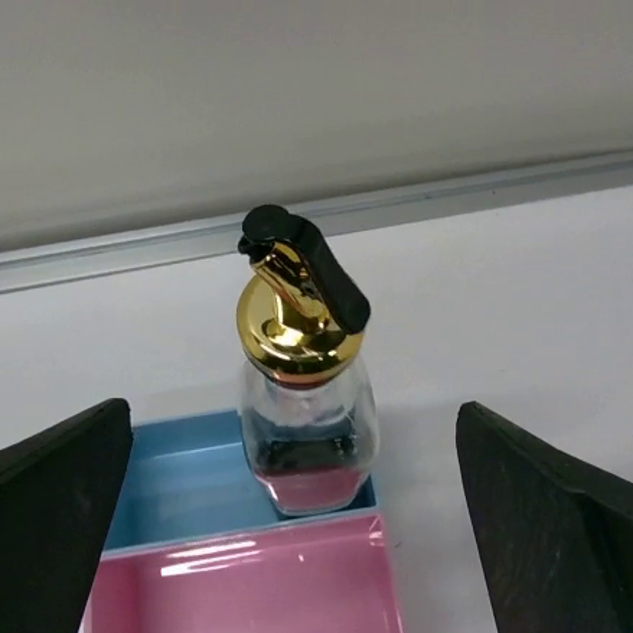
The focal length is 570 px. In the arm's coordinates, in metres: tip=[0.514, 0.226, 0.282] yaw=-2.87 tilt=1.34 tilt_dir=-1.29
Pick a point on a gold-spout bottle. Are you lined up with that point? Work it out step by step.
Gold-spout bottle: pixel (307, 411)
Where the gripper would land if lowered vertically: (310, 490)
Offset right in the picture ≈ 0.002 m
Offset up in the picture ≈ 0.016 m
Picture right, in the arm's axes = (cos(yaw), sin(yaw)) = (cos(-2.87), sin(-2.87)) = (-0.963, -0.268)
Picture up, in the arm's axes = (-sin(yaw), cos(yaw)) = (0.268, -0.963)
Move = offset right · picture right + offset up · picture up = 0.002 · (-0.963, -0.268) + 0.016 · (0.268, -0.963) = (0.002, -0.016) m
Goal = tip + move = (0.514, 0.226) + (0.002, -0.016) = (0.516, 0.210) m
Length of the move = √(0.002² + (-0.016)²) = 0.016 m
Lined up (within 0.02 m)? 0.016 < 0.02, so yes
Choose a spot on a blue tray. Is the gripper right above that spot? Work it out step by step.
Blue tray: pixel (189, 489)
Where the gripper would land if lowered vertically: (310, 490)
Offset right in the picture ≈ -0.093 m
Offset up in the picture ≈ 0.036 m
Picture right, in the arm's axes = (cos(yaw), sin(yaw)) = (cos(-2.87), sin(-2.87)) = (-0.963, -0.268)
Picture up, in the arm's axes = (-sin(yaw), cos(yaw)) = (0.268, -0.963)
Move = offset right · picture right + offset up · picture up = -0.093 · (-0.963, -0.268) + 0.036 · (0.268, -0.963) = (0.099, -0.010) m
Goal = tip + move = (0.514, 0.226) + (0.099, -0.010) = (0.613, 0.216) m
Length of the move = √(0.099² + (-0.010)²) = 0.100 m
Lined up (within 0.02 m)? 0.100 ≥ 0.02, so no
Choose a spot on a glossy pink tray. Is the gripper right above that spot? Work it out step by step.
Glossy pink tray: pixel (276, 609)
Where the gripper would land if lowered vertically: (310, 490)
Offset right in the picture ≈ -0.031 m
Offset up in the picture ≈ -0.039 m
Picture right, in the arm's axes = (cos(yaw), sin(yaw)) = (cos(-2.87), sin(-2.87)) = (-0.963, -0.268)
Picture up, in the arm's axes = (-sin(yaw), cos(yaw)) = (0.268, -0.963)
Move = offset right · picture right + offset up · picture up = -0.031 · (-0.963, -0.268) + (-0.039) · (0.268, -0.963) = (0.019, 0.046) m
Goal = tip + move = (0.514, 0.226) + (0.019, 0.046) = (0.533, 0.272) m
Length of the move = √(0.019² + 0.046²) = 0.050 m
Lined up (within 0.02 m)? 0.050 ≥ 0.02, so no
